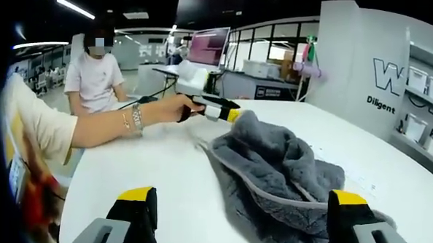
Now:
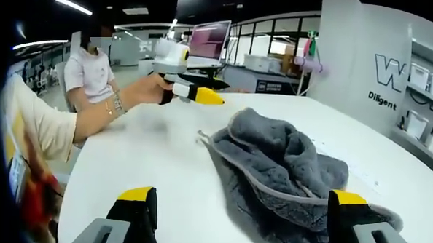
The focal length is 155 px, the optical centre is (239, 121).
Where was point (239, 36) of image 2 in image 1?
[238, 41]
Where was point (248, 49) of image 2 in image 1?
[247, 54]
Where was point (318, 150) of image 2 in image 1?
[315, 155]
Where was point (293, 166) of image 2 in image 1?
[292, 169]
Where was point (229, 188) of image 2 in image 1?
[228, 192]
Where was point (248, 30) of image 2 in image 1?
[247, 35]
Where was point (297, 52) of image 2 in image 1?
[296, 57]
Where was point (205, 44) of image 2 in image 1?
[205, 50]
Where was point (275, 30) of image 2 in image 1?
[274, 35]
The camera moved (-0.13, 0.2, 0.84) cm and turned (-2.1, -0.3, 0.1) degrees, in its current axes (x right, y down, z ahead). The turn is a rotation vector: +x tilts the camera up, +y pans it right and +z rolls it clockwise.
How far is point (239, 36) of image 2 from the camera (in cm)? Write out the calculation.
Match in image 1: (238, 41)
Lens distortion: too large to triangulate
Depth by eye ≈ 556.8 cm
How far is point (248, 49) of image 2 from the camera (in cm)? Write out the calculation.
Match in image 1: (247, 54)
Lens distortion: too large to triangulate
Depth by eye ≈ 526.3 cm
